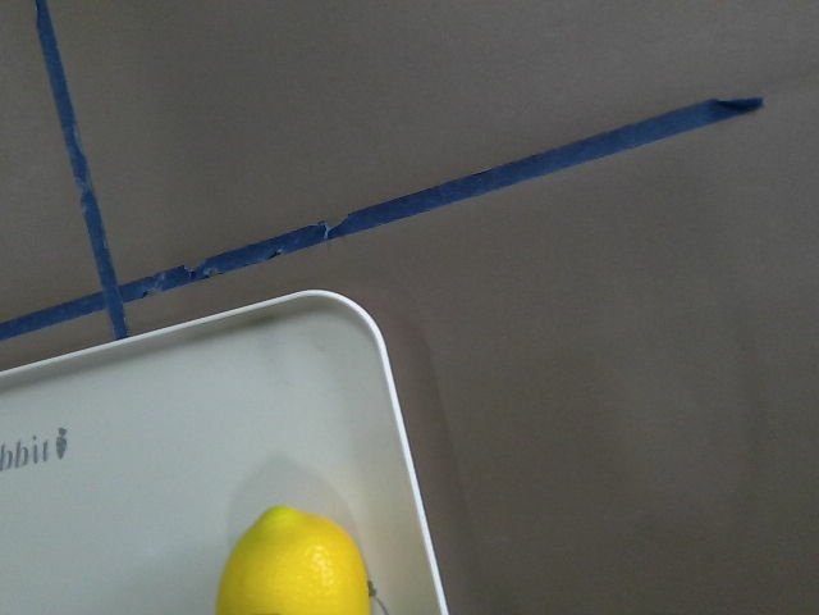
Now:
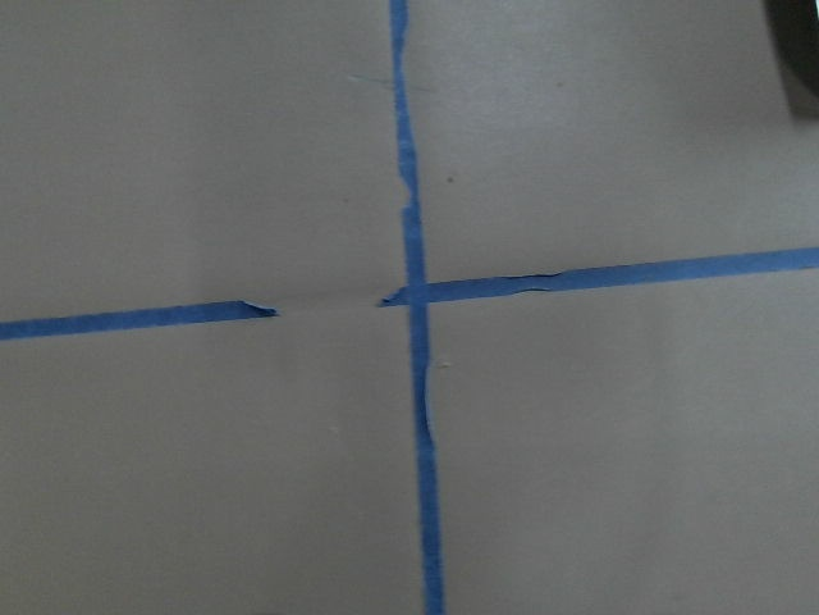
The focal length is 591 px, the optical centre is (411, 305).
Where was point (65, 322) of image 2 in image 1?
[485, 178]
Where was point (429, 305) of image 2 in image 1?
out of view
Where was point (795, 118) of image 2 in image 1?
out of view
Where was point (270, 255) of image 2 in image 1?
[733, 39]
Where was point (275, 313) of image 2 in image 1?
[760, 103]
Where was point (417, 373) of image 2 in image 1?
out of view
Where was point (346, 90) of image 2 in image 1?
out of view
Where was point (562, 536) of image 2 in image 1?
out of view
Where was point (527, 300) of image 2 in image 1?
out of view
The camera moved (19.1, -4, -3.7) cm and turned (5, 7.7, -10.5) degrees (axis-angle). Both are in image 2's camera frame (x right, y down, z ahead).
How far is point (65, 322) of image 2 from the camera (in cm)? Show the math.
In image 1: (485, 178)
Lens distortion: small
With the camera's turn undone = (485, 178) rotated by (-5, -7.7, 10.5) degrees = (422, 240)
Disparity in x = 422 - 65 = 357 px
Pixels from centre = 422 - 411 = 11 px
Depth = (focal length × move right - pixels from centre × move ahead) / disparity = (591 × 19.1 - 11 × (-3.7)) / 357 = (11288.1 - (-40.7)) / 357 = 11328.8 / 357 = 31.7 cm
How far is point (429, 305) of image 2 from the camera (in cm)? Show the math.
In image 1: out of view, so can't triangulate
Depth by eye ≈ 30.1 cm
